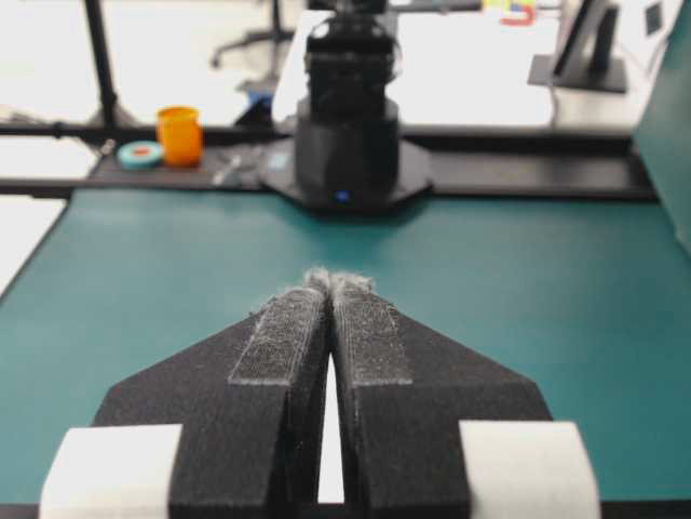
which farther the point at (434, 116) or the orange cup seen at (180, 134):
the point at (434, 116)
which farther the point at (509, 105) or the point at (174, 244):
the point at (509, 105)
which farther the point at (39, 380) or the point at (55, 78):
the point at (55, 78)
which farther the point at (611, 300) or the point at (198, 92):
the point at (198, 92)
straight-line distance the point at (611, 300) to the orange cup seen at (180, 134):
532 millimeters
